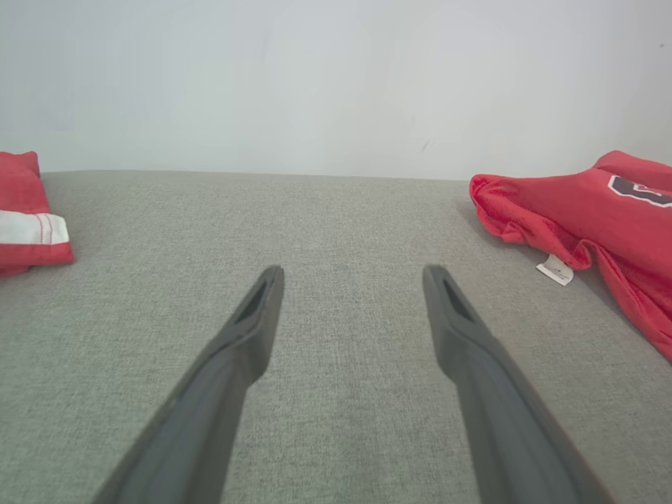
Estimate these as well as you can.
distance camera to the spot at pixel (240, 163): 0.58m
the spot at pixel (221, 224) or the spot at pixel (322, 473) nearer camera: the spot at pixel (322, 473)
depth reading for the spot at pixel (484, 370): 0.07m
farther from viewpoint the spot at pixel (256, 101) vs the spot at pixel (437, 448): the spot at pixel (256, 101)
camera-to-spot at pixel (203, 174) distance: 0.42m
